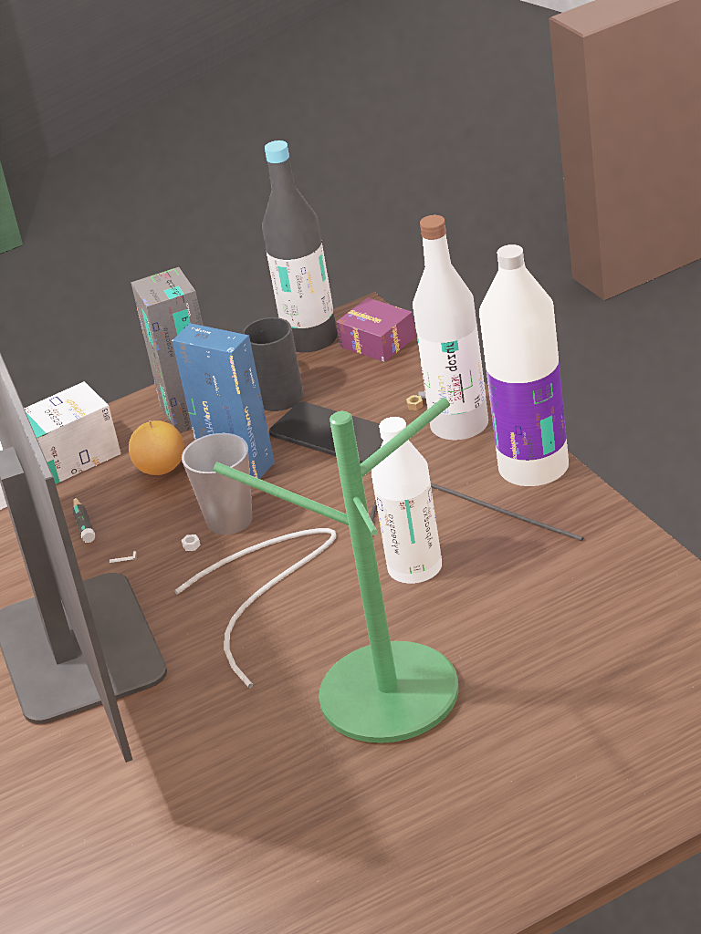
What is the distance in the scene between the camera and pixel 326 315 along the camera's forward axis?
287.6cm

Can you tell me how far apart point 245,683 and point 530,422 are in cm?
47.7

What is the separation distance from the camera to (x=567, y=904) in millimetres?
2046

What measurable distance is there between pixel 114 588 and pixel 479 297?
7.161ft

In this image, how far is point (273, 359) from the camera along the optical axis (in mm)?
2744

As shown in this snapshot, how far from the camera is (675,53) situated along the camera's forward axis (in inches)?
167.47

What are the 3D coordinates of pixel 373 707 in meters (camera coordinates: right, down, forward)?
(0.025, 0.262, 2.286)

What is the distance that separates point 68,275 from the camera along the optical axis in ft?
16.063

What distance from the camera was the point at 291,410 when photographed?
2.773 metres

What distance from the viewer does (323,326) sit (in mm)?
2881

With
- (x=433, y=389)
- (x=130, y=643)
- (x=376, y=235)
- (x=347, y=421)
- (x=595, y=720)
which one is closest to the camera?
(x=347, y=421)

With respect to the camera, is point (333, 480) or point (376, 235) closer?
point (333, 480)

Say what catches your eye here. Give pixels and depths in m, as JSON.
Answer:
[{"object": "bottle", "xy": [297, 257], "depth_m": 2.806}]

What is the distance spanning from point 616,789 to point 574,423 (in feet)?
6.693

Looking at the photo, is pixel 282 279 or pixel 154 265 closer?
pixel 282 279

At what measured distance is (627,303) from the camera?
4467mm

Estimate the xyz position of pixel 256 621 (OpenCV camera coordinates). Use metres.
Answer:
(-0.109, 0.181, 2.451)

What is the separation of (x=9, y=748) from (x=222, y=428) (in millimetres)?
525
